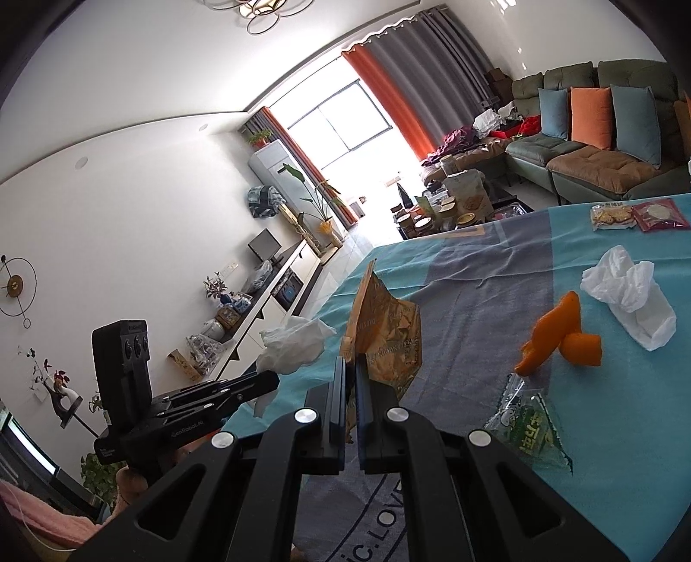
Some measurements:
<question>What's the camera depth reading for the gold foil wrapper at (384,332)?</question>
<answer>0.15 m.</answer>
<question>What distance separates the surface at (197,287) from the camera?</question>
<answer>2.04 m.</answer>
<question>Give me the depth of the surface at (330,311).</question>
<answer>0.42 m.</answer>
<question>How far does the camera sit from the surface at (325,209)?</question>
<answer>3.57 m.</answer>
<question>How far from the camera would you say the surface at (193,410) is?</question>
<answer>0.16 m.</answer>
